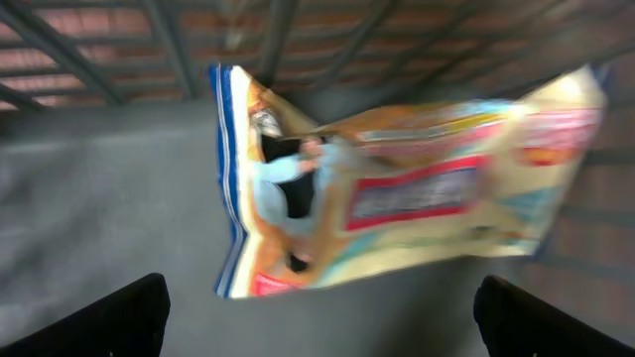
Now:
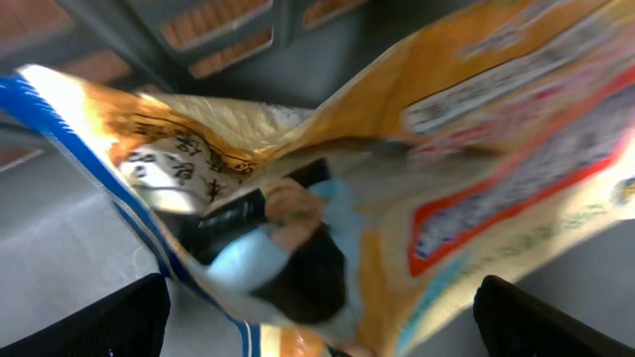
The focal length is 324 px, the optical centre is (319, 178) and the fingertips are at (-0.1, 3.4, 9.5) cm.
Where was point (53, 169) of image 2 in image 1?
[171, 109]
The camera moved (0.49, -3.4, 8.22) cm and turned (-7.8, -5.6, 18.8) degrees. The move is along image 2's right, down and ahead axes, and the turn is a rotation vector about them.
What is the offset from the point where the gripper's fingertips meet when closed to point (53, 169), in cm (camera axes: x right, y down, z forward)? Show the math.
Match in image 1: (171, 109)
Lens distortion: small
Corrected for the turn = (171, 109) rotated by (7.8, 5.6, -18.8) degrees = (183, 113)
Parallax in x = 183 - 53 = 130 px
Pixels from centre = 183 - 319 = -136 px
Depth = (focal length * move right - pixels from centre * move ahead) / parallax = (324 * 0.49 - (-136) * 8.22) / 130 = (158.76 - (-1117.92)) / 130 = 1276.68 / 130 = 9.8 cm
Right of the camera ~ -8.3 cm
Down from the camera ~ -0.3 cm
Offset = (right, down, depth) - fingertips = (-8.3, -0.3, 9.8) - (-0.1, 3.4, 9.5) = (-8.2, -3.7, 0.3) cm
Between the fingers? no
